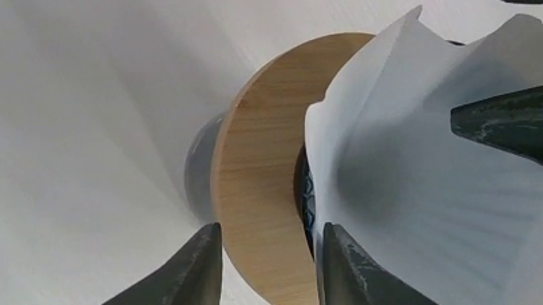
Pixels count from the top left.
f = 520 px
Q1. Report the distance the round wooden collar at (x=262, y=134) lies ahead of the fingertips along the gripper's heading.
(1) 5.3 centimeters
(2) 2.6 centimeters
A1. 1

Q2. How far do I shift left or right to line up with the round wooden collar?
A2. Left by 0.3 centimeters.

